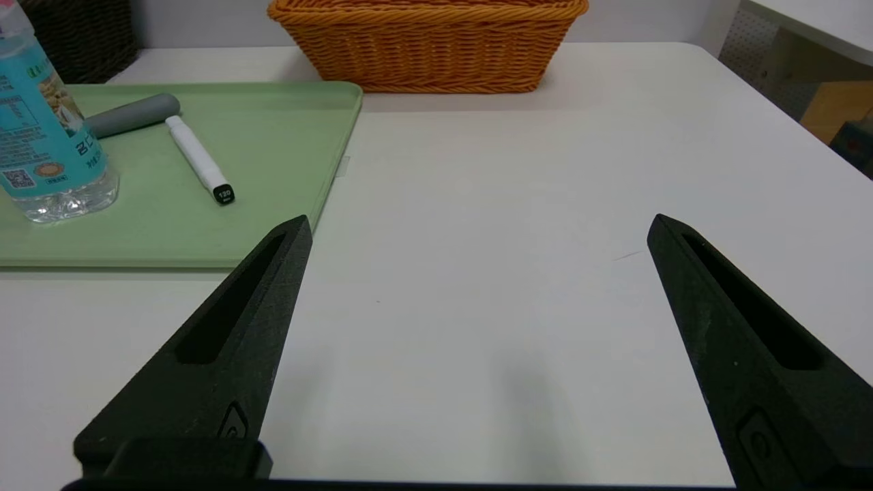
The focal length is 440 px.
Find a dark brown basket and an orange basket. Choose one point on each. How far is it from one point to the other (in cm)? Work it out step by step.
Dark brown basket: pixel (83, 28), depth ≈ 46.3 cm
Orange basket: pixel (389, 45), depth ≈ 41.0 cm
Difference in the image plane ≈ 33.2 cm
Depth difference = 46.3 - 41.0 = 5.3 cm
Distance = sqrt(difference in the image plane^2 + depth difference^2) = sqrt(33.2^2 + 5.3^2) = 33.6 cm
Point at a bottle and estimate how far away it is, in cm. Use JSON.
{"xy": [58, 179], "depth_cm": 28.6}
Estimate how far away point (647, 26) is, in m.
0.559
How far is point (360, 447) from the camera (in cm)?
18.3
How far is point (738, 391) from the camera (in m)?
0.078
